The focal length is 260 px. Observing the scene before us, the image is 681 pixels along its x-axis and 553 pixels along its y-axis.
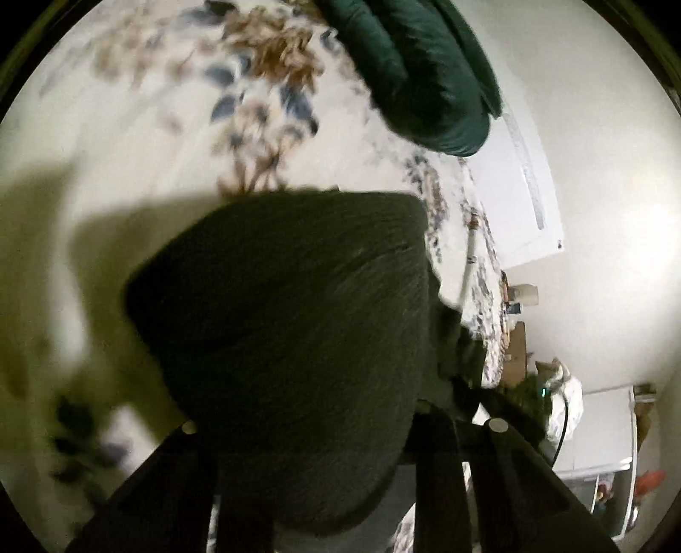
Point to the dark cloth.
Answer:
(298, 298)

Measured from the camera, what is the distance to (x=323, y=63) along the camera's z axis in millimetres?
229

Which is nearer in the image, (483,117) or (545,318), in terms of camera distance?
(483,117)

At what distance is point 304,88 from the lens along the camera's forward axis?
0.647 feet

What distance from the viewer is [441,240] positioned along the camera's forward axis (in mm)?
425

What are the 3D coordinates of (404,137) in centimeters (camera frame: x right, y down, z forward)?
(9.9, -24.4, 36.6)

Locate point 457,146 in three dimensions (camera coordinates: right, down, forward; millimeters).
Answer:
(241, -298, 455)

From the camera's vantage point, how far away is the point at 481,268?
0.721m

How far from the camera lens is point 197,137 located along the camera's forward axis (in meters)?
0.117

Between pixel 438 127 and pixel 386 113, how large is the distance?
80 millimetres

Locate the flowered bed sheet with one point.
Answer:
(128, 128)

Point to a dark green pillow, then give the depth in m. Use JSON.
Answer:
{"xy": [426, 72], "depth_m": 0.266}

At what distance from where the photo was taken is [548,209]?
1091 millimetres

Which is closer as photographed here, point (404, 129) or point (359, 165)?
point (359, 165)

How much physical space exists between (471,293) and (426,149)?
334mm

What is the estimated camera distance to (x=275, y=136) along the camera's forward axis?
0.542ft

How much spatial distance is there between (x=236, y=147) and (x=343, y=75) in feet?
0.768

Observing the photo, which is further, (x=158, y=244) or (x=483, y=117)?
(x=483, y=117)

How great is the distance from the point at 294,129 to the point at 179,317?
0.560 ft

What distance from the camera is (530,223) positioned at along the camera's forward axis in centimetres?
118.1
